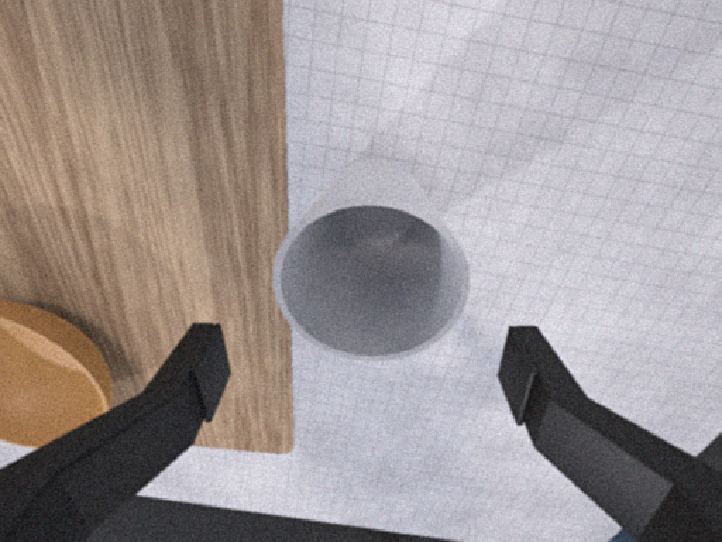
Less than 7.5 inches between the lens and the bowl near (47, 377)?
no

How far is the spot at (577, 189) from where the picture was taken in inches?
Depth: 8.3 inches.

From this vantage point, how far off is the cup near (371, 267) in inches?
I'd say 8.4 inches.

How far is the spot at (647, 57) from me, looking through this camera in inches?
Depth: 7.0 inches.

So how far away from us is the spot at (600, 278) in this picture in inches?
Around 9.4 inches.

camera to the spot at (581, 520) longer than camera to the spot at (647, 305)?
yes

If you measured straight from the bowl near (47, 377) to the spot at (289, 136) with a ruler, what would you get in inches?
It comes to 10.8 inches.

